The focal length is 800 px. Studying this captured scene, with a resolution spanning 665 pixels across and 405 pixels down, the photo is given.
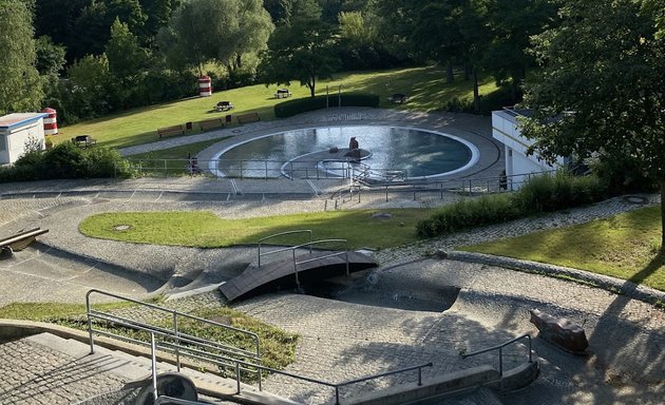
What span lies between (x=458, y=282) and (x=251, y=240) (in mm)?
7331

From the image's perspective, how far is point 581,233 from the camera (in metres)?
22.3

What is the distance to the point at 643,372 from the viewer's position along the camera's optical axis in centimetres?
1512

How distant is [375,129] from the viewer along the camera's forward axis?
54.2 meters

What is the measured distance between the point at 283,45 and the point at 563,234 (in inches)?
1563

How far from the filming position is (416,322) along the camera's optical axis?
17.0 m

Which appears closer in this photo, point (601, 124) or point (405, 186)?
point (601, 124)

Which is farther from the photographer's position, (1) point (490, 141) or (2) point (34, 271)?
(1) point (490, 141)

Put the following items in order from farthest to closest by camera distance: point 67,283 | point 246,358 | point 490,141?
point 490,141
point 67,283
point 246,358

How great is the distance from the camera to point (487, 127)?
170 feet

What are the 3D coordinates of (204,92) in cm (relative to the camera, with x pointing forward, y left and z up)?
(7106, 1139, 979)

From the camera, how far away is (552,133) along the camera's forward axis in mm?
19719

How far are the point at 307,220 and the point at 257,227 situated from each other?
6.20 feet

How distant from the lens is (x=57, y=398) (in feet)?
42.1

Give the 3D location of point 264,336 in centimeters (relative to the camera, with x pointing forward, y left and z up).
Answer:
(1631, 139, -274)

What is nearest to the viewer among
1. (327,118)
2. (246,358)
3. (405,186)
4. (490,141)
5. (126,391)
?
(126,391)

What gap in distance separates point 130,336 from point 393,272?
719cm

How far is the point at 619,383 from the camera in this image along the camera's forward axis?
48.4ft

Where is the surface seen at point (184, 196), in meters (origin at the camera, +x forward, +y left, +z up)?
(33.28, 6.17, 0.24)

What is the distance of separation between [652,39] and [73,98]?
5281 centimetres

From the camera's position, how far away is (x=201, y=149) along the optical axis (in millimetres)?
48906

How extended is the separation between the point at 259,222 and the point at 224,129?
28.2 metres

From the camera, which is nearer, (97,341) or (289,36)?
(97,341)
